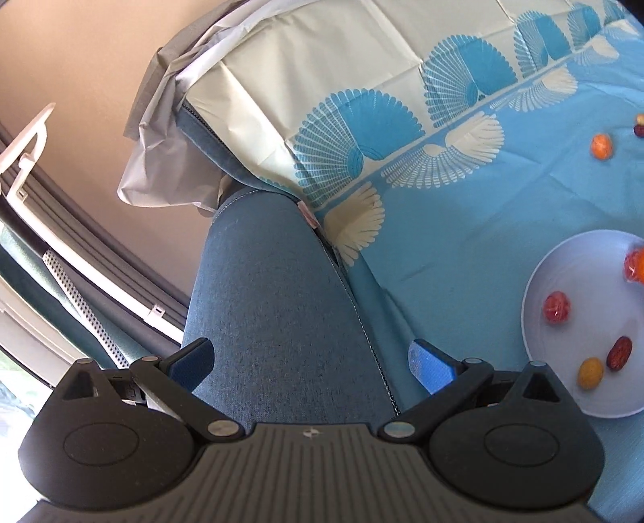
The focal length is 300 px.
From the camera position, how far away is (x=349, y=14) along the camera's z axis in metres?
0.396

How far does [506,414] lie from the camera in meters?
0.057

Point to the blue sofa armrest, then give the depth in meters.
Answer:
(274, 298), 0.274 meters

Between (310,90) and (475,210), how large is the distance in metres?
0.334

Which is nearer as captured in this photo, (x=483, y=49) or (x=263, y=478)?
(x=263, y=478)

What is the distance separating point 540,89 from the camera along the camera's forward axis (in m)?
0.405

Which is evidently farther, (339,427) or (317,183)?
(317,183)

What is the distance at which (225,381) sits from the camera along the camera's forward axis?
0.666ft

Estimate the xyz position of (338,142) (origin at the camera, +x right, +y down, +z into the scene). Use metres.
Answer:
(0.043, -0.221, 0.491)

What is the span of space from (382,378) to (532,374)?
20.2 centimetres

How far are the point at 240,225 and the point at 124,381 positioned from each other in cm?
35.8

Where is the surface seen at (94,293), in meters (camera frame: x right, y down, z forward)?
(-0.461, 0.051, 0.509)

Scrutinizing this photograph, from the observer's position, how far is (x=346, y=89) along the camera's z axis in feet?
1.497

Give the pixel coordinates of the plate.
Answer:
[580, 258]

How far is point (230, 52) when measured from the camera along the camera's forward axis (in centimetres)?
41.8

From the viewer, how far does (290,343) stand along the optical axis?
8.91 inches

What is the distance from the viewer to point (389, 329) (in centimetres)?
34.2

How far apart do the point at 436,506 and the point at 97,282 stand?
644 mm

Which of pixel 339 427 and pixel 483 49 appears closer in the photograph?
pixel 339 427
